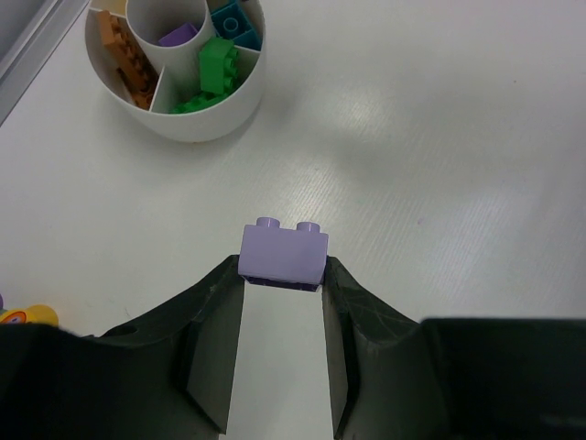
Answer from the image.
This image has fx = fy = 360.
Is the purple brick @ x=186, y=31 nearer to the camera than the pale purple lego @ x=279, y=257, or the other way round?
the pale purple lego
